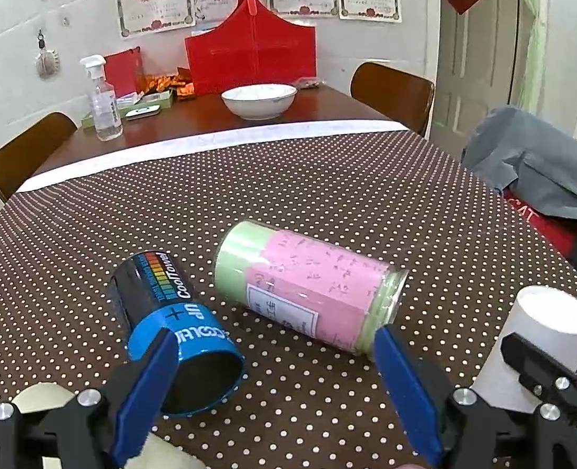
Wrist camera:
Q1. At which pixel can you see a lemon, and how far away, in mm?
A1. I'd need a view that shows the lemon, and this one doesn't.

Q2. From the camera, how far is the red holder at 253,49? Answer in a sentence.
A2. The camera sees the red holder at 253,49 at a depth of 902 millimetres.

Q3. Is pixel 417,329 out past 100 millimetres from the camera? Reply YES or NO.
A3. YES.

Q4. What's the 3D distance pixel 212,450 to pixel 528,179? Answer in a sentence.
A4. The segment joining pixel 212,450 and pixel 528,179 has a length of 725 millimetres.

